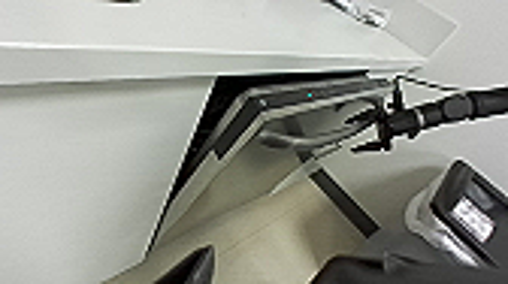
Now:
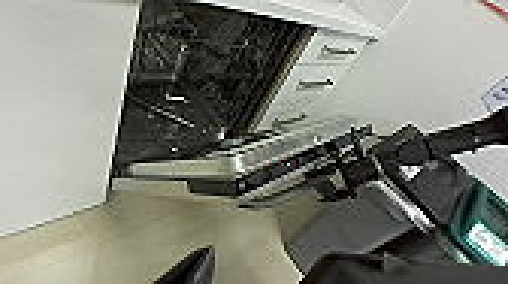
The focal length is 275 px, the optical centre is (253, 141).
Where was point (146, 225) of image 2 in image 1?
hidden
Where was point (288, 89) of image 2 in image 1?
hidden
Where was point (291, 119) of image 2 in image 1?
hidden
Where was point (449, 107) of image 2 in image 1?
hidden
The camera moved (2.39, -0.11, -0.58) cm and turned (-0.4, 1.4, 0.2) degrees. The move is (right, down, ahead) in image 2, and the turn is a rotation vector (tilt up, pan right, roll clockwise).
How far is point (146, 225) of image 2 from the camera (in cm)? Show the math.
Same point in image 1: hidden, so can't triangulate
Estimated depth ≈ 110.4 cm
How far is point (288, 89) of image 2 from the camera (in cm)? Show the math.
Same point in image 1: hidden, so can't triangulate
Estimated depth ≈ 114.1 cm
